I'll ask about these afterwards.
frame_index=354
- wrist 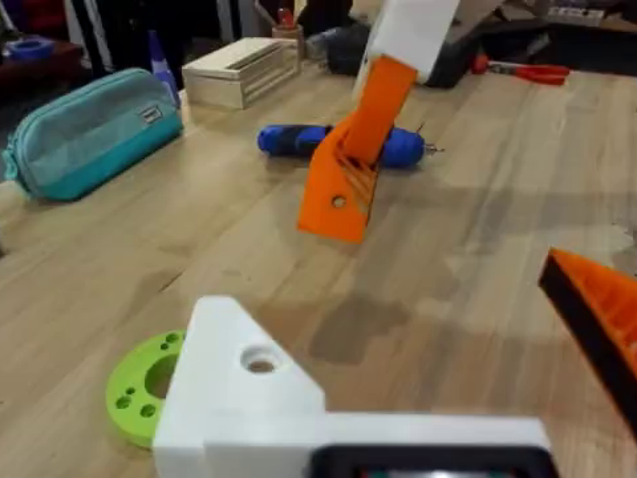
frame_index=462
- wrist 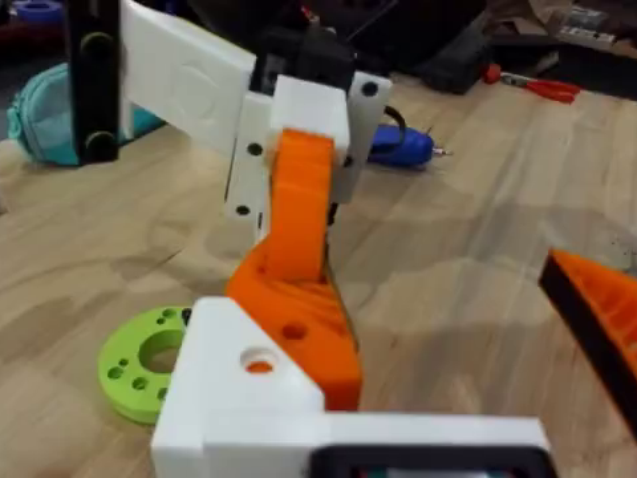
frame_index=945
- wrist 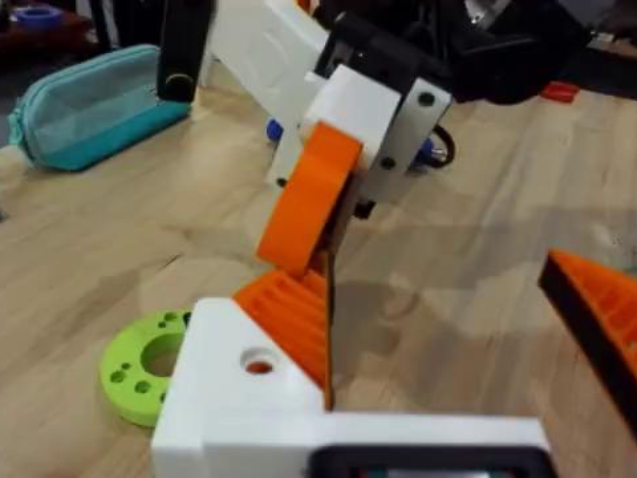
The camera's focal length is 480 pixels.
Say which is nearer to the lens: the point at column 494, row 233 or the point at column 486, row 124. The point at column 494, row 233
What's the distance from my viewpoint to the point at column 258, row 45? 0.274 m
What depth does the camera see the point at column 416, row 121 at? 0.227 m
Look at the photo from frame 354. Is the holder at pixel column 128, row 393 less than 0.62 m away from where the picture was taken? Yes
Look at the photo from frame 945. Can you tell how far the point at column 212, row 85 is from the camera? 0.780 m
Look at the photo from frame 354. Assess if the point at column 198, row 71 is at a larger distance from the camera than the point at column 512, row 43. No
